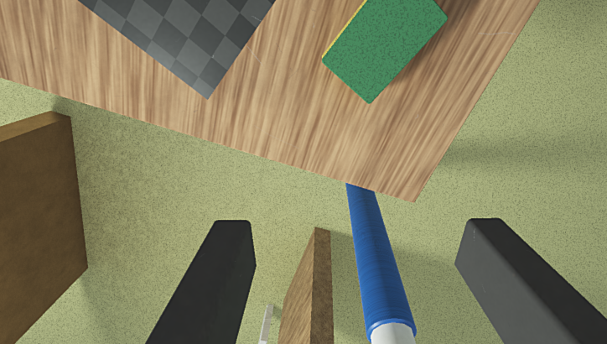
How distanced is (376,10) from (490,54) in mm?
137

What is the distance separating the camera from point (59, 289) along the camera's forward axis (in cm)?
136.5

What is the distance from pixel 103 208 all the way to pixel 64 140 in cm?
36.4

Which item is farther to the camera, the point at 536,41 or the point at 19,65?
the point at 536,41

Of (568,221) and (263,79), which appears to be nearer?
(263,79)

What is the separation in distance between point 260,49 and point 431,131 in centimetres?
21.0

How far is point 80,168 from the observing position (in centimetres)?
123.8

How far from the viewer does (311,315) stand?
905 millimetres

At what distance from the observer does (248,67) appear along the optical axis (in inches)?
11.29

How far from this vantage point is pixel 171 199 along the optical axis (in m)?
1.288

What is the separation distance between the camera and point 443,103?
28.8 centimetres

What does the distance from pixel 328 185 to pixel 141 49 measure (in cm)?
97.0

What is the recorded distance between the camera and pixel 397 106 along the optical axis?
11.57 inches

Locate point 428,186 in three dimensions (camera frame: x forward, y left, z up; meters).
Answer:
(1.164, -0.562, -0.066)

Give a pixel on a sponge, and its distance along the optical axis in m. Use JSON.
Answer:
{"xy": [384, 34], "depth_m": 0.229}

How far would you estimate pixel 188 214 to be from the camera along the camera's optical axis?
1.326 m

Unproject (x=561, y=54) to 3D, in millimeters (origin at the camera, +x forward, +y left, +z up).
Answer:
(877, -905, 410)
